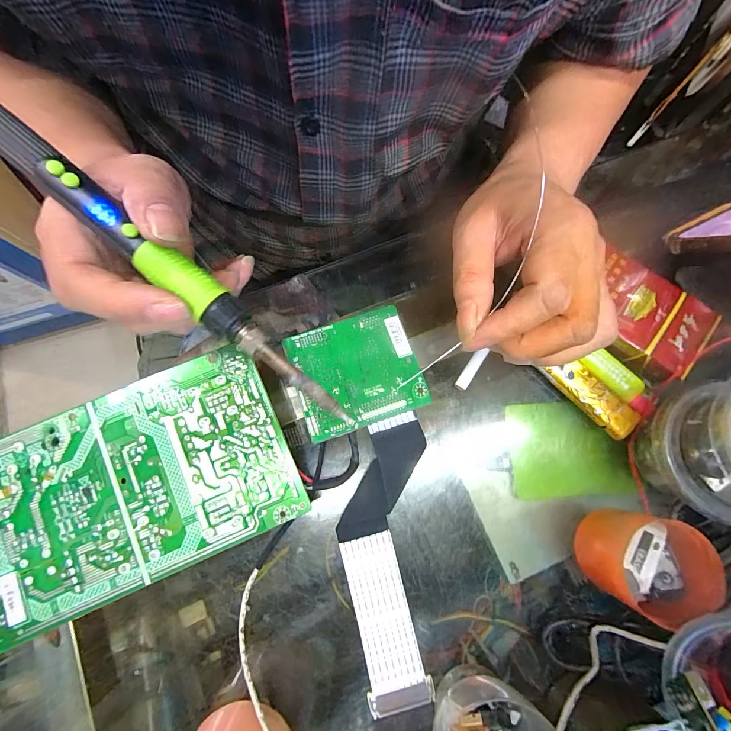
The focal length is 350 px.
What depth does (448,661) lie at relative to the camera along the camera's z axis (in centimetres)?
24.6

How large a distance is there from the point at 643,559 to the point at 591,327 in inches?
5.22

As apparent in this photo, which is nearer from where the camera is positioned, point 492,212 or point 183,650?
point 492,212

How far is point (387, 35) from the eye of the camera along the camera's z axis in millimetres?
187

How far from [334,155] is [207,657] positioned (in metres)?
0.398

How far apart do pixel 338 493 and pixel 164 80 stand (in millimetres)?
318

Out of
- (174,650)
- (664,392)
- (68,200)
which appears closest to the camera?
(68,200)

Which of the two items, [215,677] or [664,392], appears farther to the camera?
[215,677]

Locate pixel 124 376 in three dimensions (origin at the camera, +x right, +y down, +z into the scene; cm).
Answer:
(-70.6, 3.4, 103.4)

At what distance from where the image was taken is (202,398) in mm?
214

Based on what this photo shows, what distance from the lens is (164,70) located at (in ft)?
0.818

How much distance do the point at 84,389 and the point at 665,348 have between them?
132.1cm

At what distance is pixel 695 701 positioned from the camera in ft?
0.446

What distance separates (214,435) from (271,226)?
24.9 centimetres

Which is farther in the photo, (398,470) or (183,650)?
(183,650)

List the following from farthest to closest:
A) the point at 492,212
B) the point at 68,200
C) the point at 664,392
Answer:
the point at 664,392 > the point at 492,212 > the point at 68,200

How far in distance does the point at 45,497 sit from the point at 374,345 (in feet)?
0.700

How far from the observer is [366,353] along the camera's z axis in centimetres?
22.8

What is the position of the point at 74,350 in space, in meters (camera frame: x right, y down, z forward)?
(-0.896, -0.046, 1.091)

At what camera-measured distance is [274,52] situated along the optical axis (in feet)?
0.706

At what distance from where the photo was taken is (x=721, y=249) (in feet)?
0.723

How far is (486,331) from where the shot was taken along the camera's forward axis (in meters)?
0.179

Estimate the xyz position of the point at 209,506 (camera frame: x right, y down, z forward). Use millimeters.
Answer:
(-90, 82, 204)
